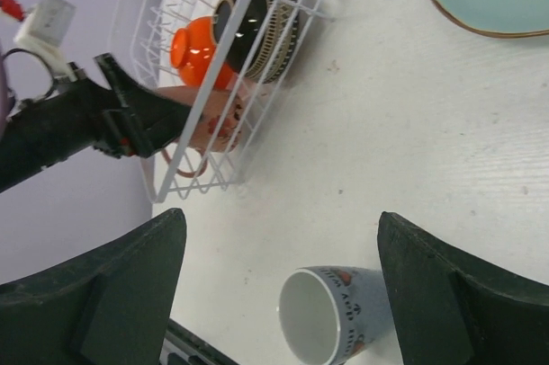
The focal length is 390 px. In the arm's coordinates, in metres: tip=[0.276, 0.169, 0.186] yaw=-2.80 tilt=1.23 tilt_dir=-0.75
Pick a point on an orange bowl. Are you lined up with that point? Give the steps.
Orange bowl: at (192, 48)
Going straight down, the gripper lands at: (500, 216)
Gap right in the image ≈ -0.330 m
Gap up in the image ≈ 0.211 m
Image right, in the arm's axes = (cos(yaw), sin(yaw)) = (cos(-2.80), sin(-2.80)) = (-0.942, -0.335)
Image up, in the arm's axes = (-sin(yaw), cos(yaw)) = (0.335, -0.942)
Move = gap right × image right + gap up × image up = -0.330 × (-0.942, -0.335) + 0.211 × (0.335, -0.942) = (0.382, -0.088) m
Target = tip + move = (0.276, 0.169) + (0.382, -0.088) = (0.658, 0.081) m
Distance to move = √(0.382² + (-0.088)²) = 0.392 m
Lined up (within 0.02 m)? 0.392 ≥ 0.02, so no
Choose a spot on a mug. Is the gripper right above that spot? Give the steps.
Mug: at (337, 305)
Going straight down, the gripper lands at: (500, 216)
Gap right in the image ≈ -0.069 m
Gap up in the image ≈ -0.058 m
Image right, in the arm's axes = (cos(yaw), sin(yaw)) = (cos(-2.80), sin(-2.80)) = (-0.942, -0.335)
Image up, in the arm's axes = (-sin(yaw), cos(yaw)) = (0.335, -0.942)
Move = gap right × image right + gap up × image up = -0.069 × (-0.942, -0.335) + (-0.058) × (0.335, -0.942) = (0.046, 0.078) m
Target = tip + move = (0.276, 0.169) + (0.046, 0.078) = (0.322, 0.247) m
Distance to move = √(0.046² + 0.078²) = 0.091 m
Lined up (within 0.02 m)? 0.091 ≥ 0.02, so no
